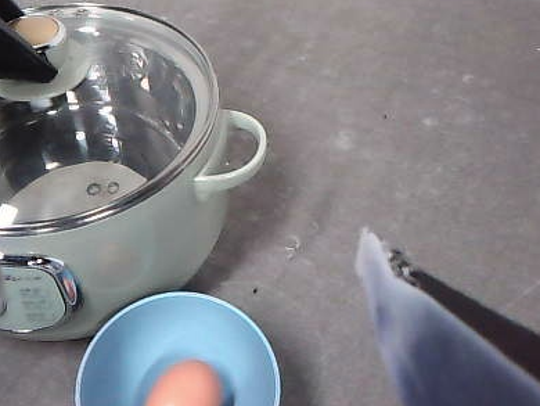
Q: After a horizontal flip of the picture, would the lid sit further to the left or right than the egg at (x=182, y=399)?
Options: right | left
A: right
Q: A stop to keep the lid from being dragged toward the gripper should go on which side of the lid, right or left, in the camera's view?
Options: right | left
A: right
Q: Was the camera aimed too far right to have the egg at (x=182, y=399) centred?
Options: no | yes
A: yes
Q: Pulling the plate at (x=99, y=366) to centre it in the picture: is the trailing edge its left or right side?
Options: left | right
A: left
